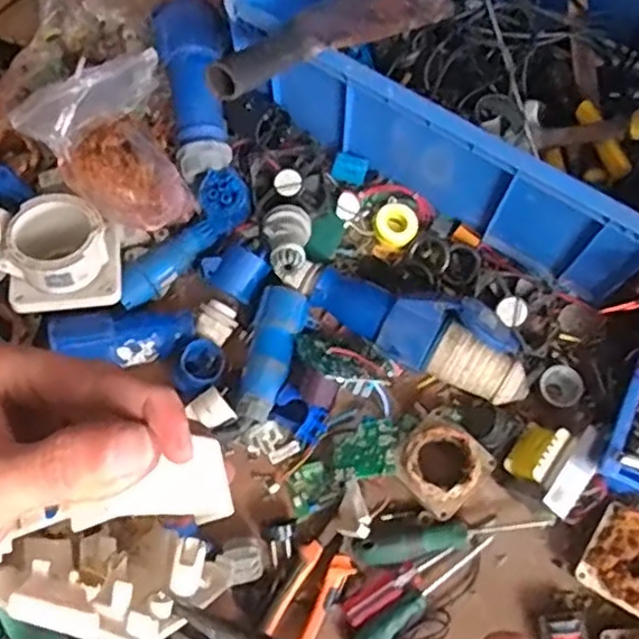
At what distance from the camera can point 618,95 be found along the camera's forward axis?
820 mm

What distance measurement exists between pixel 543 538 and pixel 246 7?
23.58 inches

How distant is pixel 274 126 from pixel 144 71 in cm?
15.5

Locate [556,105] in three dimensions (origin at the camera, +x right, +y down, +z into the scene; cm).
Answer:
(26.2, -23.6, 78.6)

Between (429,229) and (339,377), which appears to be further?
(429,229)

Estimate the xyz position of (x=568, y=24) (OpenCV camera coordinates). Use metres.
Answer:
(0.288, -0.342, 0.820)

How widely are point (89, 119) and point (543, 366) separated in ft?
1.704

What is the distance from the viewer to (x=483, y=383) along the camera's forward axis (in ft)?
2.289

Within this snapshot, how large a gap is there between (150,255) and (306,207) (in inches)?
6.98

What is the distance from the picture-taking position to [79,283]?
2.314 feet

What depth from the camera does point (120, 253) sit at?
0.763 m

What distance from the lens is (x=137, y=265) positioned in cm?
75.6

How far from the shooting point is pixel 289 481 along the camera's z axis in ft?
2.386

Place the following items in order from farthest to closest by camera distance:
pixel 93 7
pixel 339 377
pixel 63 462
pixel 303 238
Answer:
pixel 93 7, pixel 303 238, pixel 339 377, pixel 63 462

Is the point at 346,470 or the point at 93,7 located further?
the point at 93,7

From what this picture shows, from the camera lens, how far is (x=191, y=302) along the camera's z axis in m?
0.798

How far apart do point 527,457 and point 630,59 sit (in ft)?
1.577

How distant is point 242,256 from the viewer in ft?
2.503

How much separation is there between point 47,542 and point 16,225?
0.513 metres

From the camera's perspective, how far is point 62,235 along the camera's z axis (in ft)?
2.335

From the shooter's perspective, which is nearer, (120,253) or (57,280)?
(57,280)

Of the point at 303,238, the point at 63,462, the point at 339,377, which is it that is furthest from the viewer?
the point at 303,238

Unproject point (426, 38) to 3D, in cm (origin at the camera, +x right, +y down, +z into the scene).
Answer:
(12.0, -31.6, 79.7)
